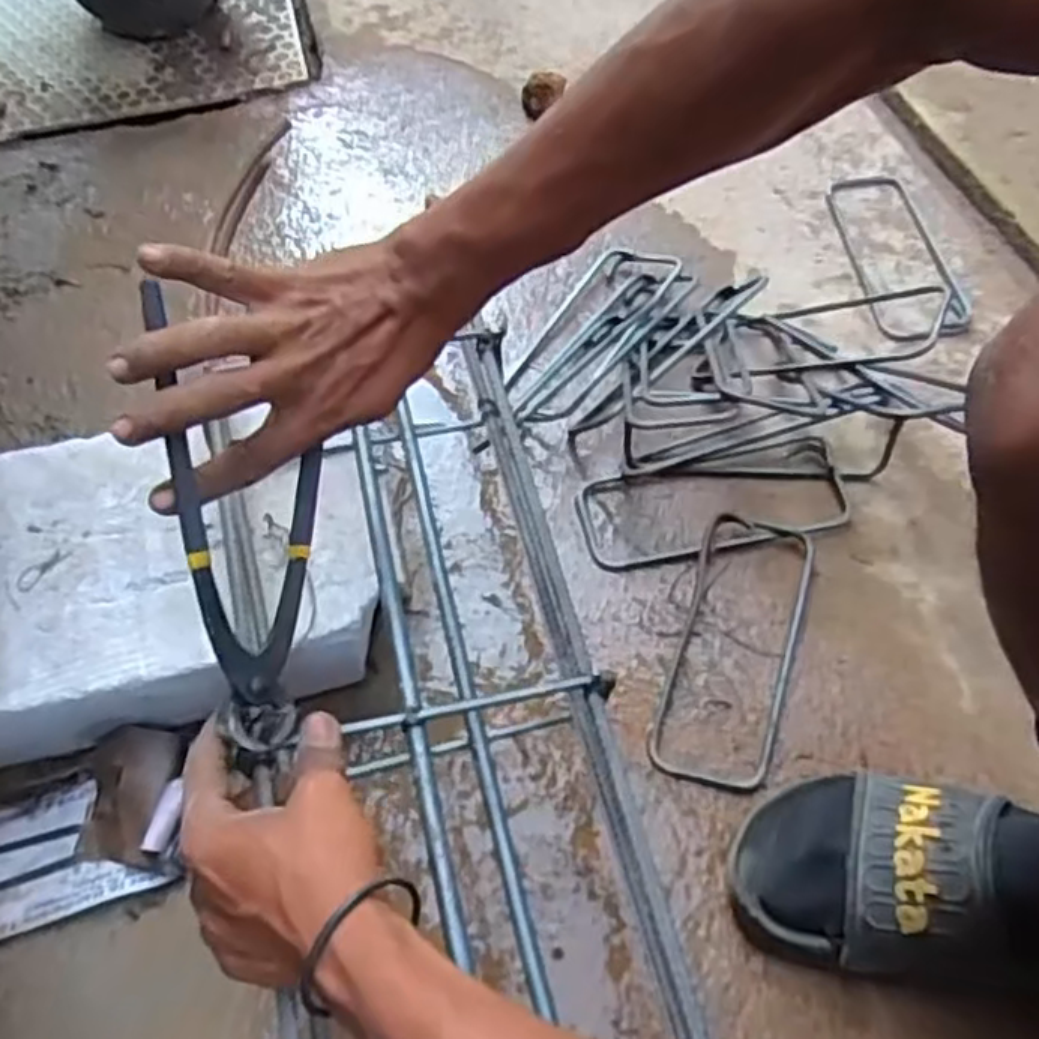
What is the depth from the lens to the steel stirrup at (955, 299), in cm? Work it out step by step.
Edge pixels: (854, 178), (939, 337)
Physical size parallel to the image plane: about 15.6 cm
Size in the image = sqrt((939 - 854)^2 + (337 - 178)^2) = 180 px
Focal length: about 950 px
Depth = focal length * physical size / size in the image = 950 * 15.6 / 180 = 82.3 cm
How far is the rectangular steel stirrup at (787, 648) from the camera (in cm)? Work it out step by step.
Edge pixels: (766, 522), (703, 787)
Physical size parallel to the image plane: about 18.3 cm
Size in the image = sqrt((766 - 703)^2 + (787 - 522)^2) = 272 px
Depth = focal length * physical size / size in the image = 950 * 18.3 / 272 = 63.9 cm
